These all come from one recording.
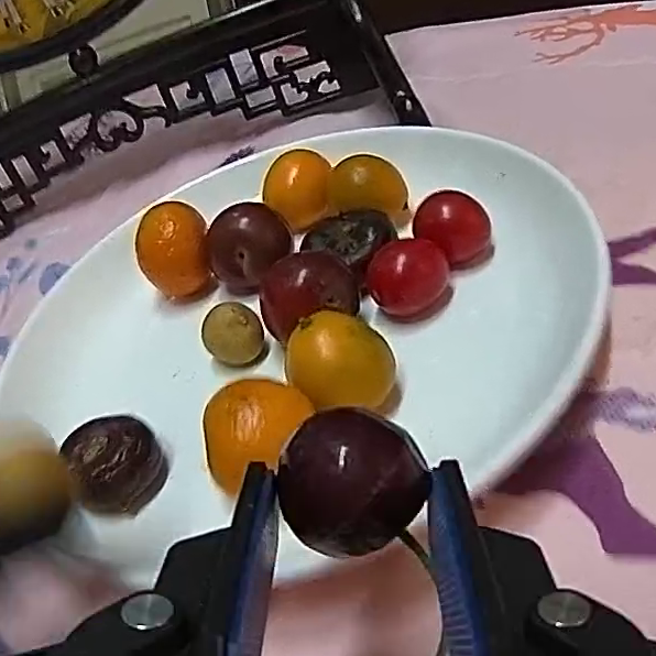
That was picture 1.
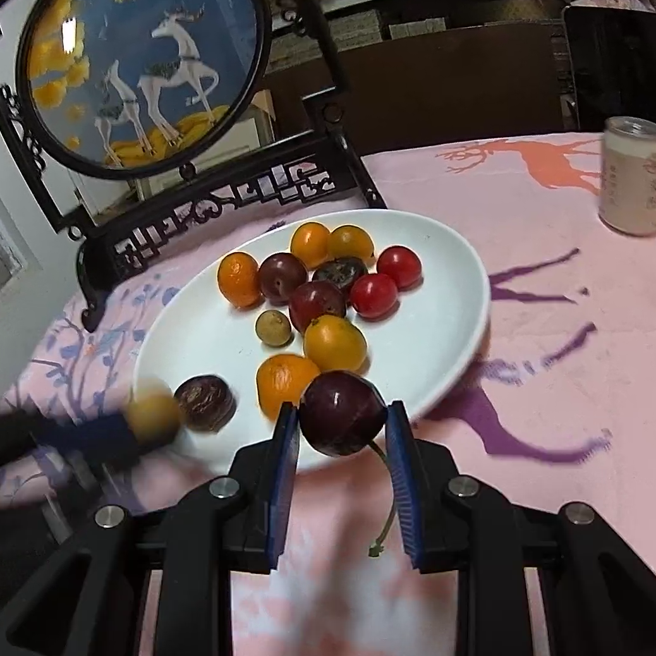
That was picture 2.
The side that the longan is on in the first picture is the left.
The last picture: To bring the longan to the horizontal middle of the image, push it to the right.
